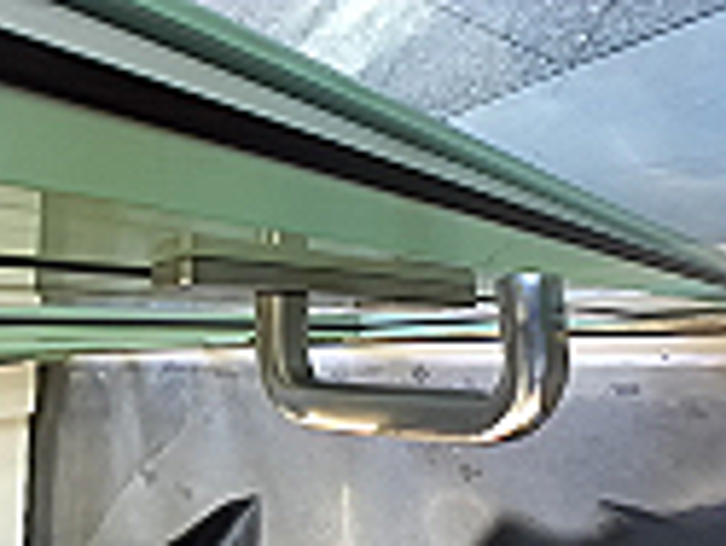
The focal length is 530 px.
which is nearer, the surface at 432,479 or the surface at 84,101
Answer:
the surface at 84,101
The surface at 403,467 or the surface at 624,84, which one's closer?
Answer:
the surface at 624,84
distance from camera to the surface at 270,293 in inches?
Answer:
approximately 9.0 inches
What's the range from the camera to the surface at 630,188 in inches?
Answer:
approximately 44.7 inches
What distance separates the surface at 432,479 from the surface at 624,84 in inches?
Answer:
approximately 43.4 inches
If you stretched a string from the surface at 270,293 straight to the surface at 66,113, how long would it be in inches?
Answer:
approximately 5.6 inches
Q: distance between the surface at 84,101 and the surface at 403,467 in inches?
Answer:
approximately 61.7 inches
